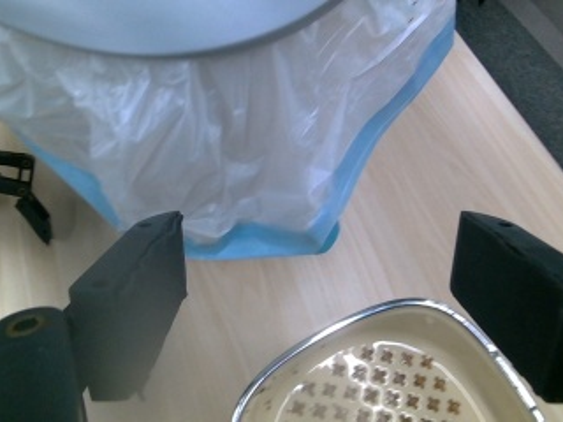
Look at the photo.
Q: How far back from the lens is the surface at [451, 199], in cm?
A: 37.7 cm
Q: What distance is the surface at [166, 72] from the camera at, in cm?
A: 11.2 cm
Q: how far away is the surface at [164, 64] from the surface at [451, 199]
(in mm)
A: 336 mm
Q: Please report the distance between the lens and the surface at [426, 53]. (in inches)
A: 7.7 in
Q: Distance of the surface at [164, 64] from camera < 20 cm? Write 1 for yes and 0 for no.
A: 1
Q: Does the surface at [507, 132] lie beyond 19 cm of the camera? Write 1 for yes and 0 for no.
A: 1
